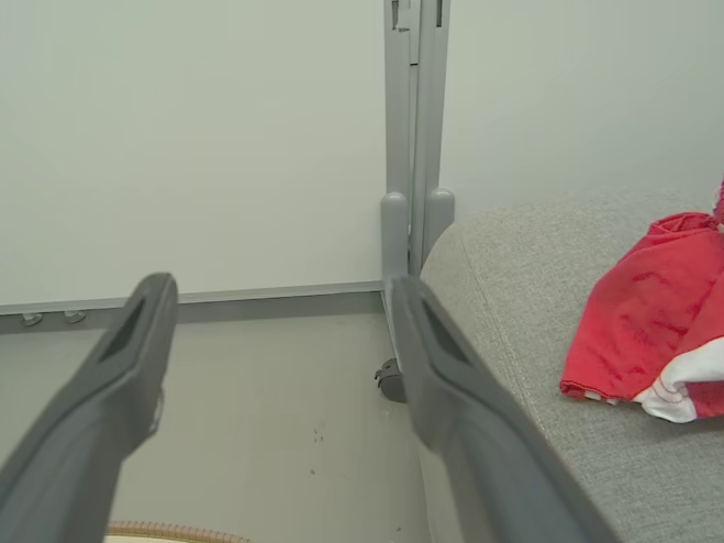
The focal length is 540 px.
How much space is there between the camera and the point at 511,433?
3.15 inches

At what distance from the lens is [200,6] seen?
654mm

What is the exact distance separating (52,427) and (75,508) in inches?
0.49

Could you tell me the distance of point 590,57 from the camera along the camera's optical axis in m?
0.750

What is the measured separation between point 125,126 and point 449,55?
1.512 feet

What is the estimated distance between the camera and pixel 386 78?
0.738 meters

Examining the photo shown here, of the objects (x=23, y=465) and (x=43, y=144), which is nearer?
(x=23, y=465)

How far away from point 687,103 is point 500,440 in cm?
87.1

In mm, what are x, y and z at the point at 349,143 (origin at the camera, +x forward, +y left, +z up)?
(782, 18, 185)

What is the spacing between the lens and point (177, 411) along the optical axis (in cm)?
77.6

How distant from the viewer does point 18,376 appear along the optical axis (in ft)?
2.739

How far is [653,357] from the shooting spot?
1.086ft

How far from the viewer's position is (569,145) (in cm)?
81.6

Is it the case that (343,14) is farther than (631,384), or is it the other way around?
(343,14)

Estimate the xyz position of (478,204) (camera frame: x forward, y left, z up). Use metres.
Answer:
(0.854, -0.172, 0.101)

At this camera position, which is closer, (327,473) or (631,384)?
(631,384)

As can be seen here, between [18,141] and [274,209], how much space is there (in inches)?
15.77
